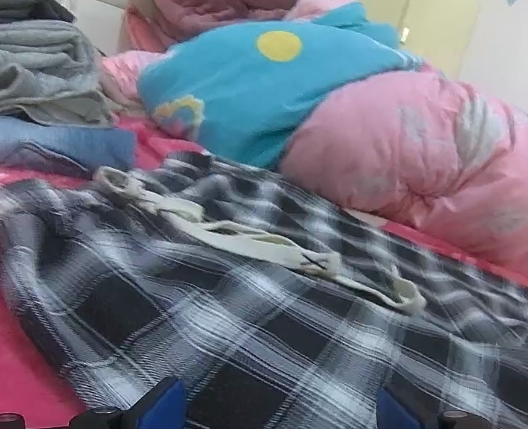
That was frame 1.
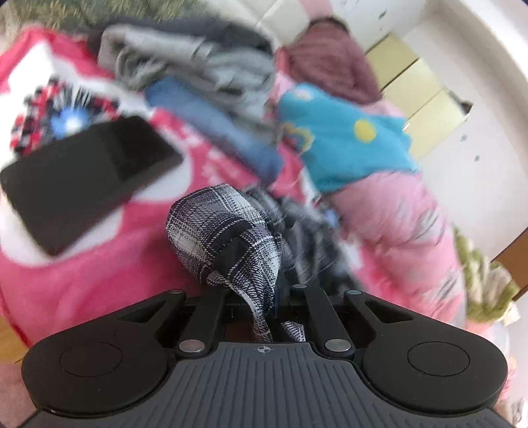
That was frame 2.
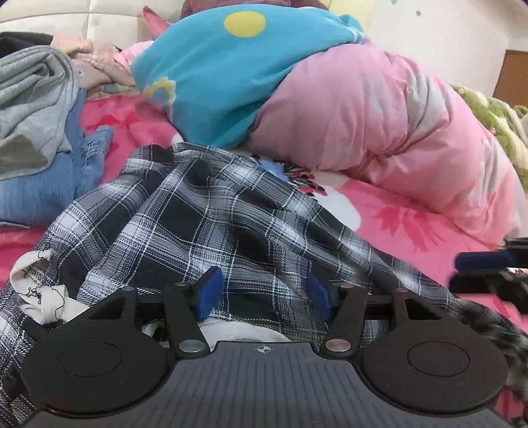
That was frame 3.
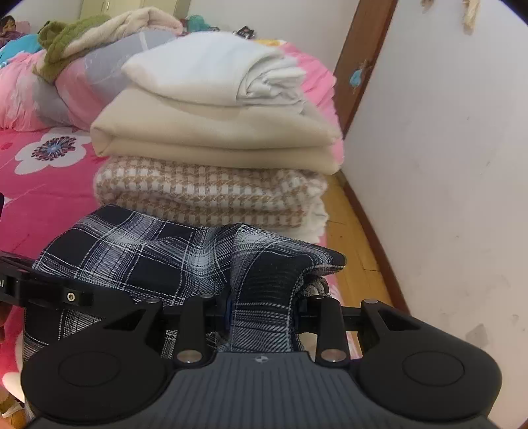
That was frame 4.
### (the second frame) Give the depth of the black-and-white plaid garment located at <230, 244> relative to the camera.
4.6 in

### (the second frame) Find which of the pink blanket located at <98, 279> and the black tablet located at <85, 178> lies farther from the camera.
the black tablet

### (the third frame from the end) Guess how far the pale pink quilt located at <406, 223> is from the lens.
20.0 in

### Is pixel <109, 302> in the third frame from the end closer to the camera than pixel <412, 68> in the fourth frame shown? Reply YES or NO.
YES

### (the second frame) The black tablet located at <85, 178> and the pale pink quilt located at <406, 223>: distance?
23.1 in

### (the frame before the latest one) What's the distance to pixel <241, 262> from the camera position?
6.4 in

